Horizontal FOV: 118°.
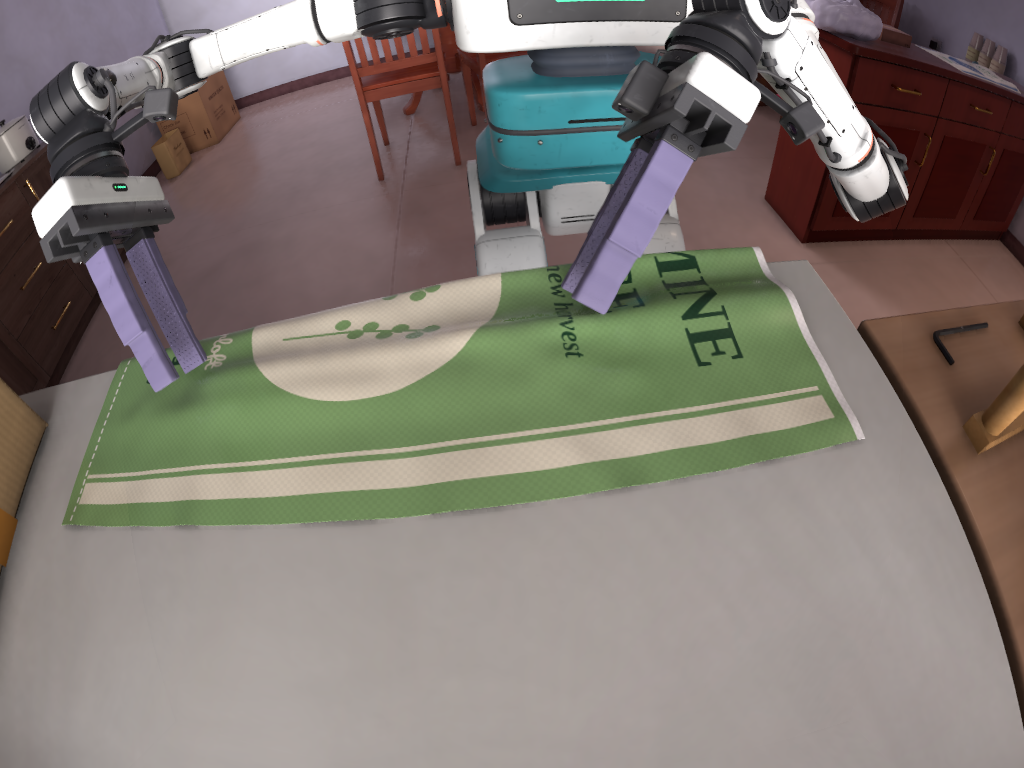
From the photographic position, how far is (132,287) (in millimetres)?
296

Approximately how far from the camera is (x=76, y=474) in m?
0.314

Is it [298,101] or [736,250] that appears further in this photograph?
[298,101]

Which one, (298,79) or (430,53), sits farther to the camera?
(298,79)

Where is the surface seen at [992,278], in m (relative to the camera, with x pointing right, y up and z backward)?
(2.124, 0.466, -1.435)

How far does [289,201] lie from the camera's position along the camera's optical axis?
6.954 feet

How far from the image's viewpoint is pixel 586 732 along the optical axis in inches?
7.78

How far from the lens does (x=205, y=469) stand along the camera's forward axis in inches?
12.12

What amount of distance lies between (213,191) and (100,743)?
116.76 inches

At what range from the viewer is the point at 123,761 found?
178 millimetres

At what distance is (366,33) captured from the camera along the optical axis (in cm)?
48.2

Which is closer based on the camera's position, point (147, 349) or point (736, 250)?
point (147, 349)

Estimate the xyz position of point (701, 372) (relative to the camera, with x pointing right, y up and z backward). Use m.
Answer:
(0.129, 0.008, -0.321)

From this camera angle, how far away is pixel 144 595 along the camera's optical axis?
250 mm

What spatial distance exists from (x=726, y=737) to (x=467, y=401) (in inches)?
9.88

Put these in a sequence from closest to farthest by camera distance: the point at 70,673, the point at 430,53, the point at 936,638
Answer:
the point at 936,638, the point at 70,673, the point at 430,53

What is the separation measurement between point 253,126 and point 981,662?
4.167 meters

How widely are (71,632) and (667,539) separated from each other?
41.8 cm

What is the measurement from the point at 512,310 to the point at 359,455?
156mm

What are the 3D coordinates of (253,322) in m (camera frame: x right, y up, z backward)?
(-0.916, 0.218, -1.594)

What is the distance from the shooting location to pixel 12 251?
1.248 metres

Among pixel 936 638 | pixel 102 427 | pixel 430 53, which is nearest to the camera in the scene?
pixel 936 638

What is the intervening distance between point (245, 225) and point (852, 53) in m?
2.513
